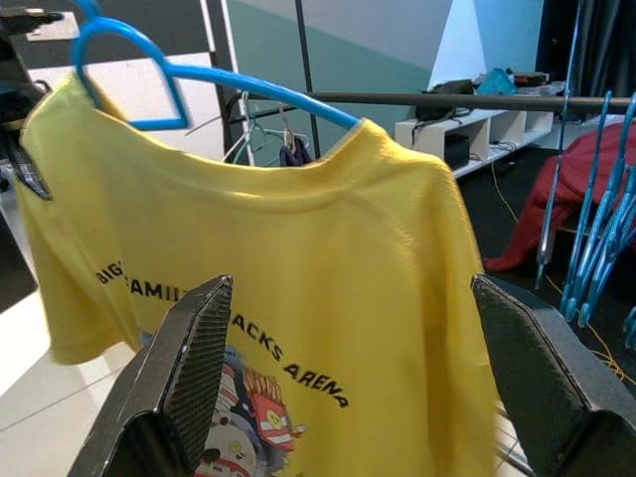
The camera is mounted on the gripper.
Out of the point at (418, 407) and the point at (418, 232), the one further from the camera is the point at (418, 407).
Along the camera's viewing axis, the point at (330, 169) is 20.7 cm out.
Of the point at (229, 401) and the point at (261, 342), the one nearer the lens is the point at (261, 342).
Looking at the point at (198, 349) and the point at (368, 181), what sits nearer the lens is the point at (198, 349).
